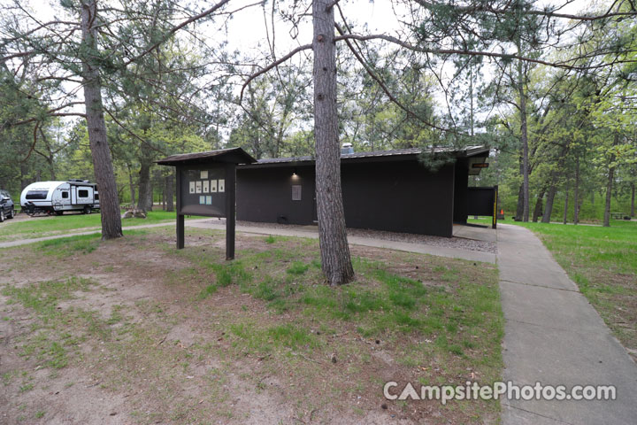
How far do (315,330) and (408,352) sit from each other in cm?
92

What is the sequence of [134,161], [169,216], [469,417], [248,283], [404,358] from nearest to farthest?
[469,417] → [404,358] → [248,283] → [134,161] → [169,216]

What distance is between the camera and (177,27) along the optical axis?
13.6 ft

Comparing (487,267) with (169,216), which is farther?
(169,216)

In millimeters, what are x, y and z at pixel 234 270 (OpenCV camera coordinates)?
(-1464, 1004, 4770)

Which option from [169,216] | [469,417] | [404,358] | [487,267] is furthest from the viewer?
[169,216]

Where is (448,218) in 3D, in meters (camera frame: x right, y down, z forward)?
(4.10, 0.18, 8.65)

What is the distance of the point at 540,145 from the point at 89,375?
2347 centimetres

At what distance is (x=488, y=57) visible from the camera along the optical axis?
3926 millimetres

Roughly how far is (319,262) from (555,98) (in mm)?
4148

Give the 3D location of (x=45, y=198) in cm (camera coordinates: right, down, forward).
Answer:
(-1589, -80, 1603)

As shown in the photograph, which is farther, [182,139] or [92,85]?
[182,139]

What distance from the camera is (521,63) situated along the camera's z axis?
13.3 feet

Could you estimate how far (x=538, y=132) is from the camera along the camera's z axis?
1870 centimetres

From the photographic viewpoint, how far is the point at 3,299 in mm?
3689

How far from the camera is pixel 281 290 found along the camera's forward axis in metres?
3.85

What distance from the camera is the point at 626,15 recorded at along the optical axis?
289 centimetres

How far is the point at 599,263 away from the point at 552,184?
1785 cm

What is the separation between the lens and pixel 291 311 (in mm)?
3285

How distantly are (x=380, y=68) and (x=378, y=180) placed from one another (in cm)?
532

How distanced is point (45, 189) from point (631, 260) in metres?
24.8

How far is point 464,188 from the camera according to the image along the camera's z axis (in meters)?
12.0

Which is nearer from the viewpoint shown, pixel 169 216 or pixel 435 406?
pixel 435 406
